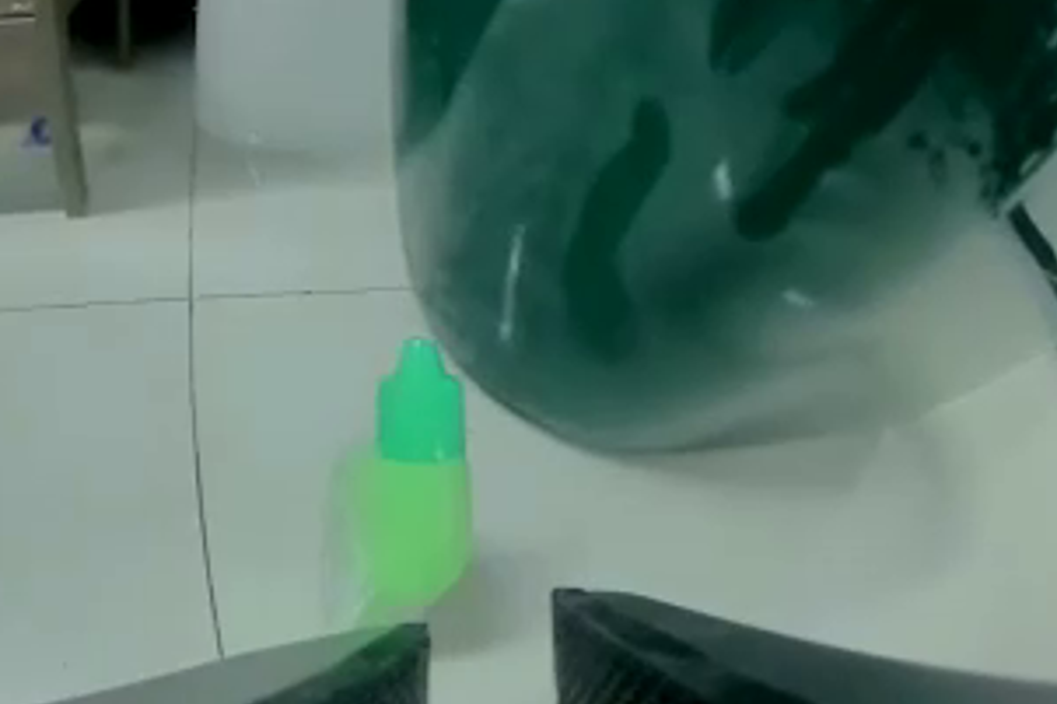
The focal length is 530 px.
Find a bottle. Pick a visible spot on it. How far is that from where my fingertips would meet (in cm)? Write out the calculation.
Where the fingertips would meet: pixel (522, 589), depth ≈ 11.0 cm
Bottle: pixel (407, 492), depth ≈ 17.1 cm
Ahead = object depth - fingertip depth = 17.1 - 11.0 = 6.1 cm
Right of the fingertips ≈ -3.4 cm
Down from the fingertips ≈ -0.5 cm
Distance = sqrt(ahead^2 + right^2 + down^2) = sqrt(6.1^2 + (-3.4)^2 + (-0.5)^2) = 7.0 cm
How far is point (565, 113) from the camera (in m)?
0.250
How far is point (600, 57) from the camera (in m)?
0.221
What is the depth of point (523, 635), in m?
0.327
